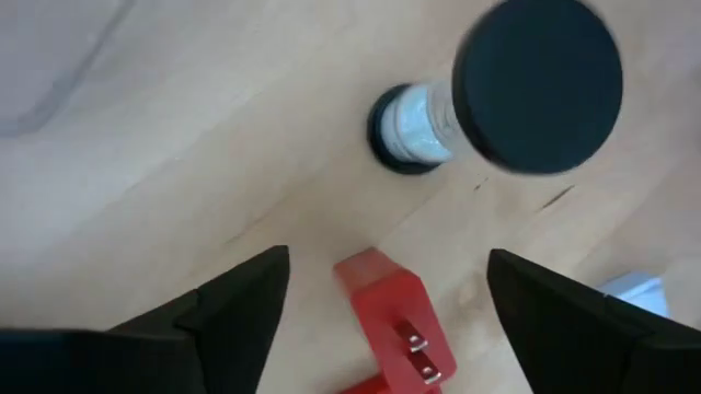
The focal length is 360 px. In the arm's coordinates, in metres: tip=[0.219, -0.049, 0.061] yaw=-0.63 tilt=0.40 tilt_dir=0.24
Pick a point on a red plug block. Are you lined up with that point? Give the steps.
Red plug block: at (386, 291)
Spot straight below the gripper: (337, 232)
Gap right in the image ≈ 0.006 m
Gap up in the image ≈ -0.014 m
Image right, in the arm's axes = (cos(yaw), sin(yaw)) = (cos(-0.63), sin(-0.63)) = (0.808, -0.589)
Image up, in the arm's axes = (-sin(yaw), cos(yaw)) = (0.589, 0.808)
Move = gap right * image right + gap up * image up = 0.006 * (0.808, -0.589) + (-0.014) * (0.589, 0.808) = (-0.003, -0.015) m
New position = tip + move = (0.219, -0.049) + (-0.003, -0.015) = (0.216, -0.064) m
Length of the move = sqrt((-0.003)^2 + (-0.015)^2) = 0.015 m
Lined up (within 0.02 m)? 0.015 < 0.02, so yes
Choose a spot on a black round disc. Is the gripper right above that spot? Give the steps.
Black round disc: at (539, 71)
Spot straight below the gripper: (337, 232)
Gap right in the image ≈ 0.028 m
Gap up in the image ≈ 0.051 m
Image right, in the arm's axes = (cos(yaw), sin(yaw)) = (cos(-0.63), sin(-0.63)) = (0.808, -0.589)
Image up, in the arm's axes = (-sin(yaw), cos(yaw)) = (0.589, 0.808)
Move = gap right * image right + gap up * image up = 0.028 * (0.808, -0.589) + 0.051 * (0.589, 0.808) = (0.053, 0.025) m
New position = tip + move = (0.219, -0.049) + (0.053, 0.025) = (0.272, -0.024) m
Length of the move = sqrt(0.053^2 + 0.025^2) = 0.059 m
Lined up (within 0.02 m)? 0.059 >= 0.02, so no
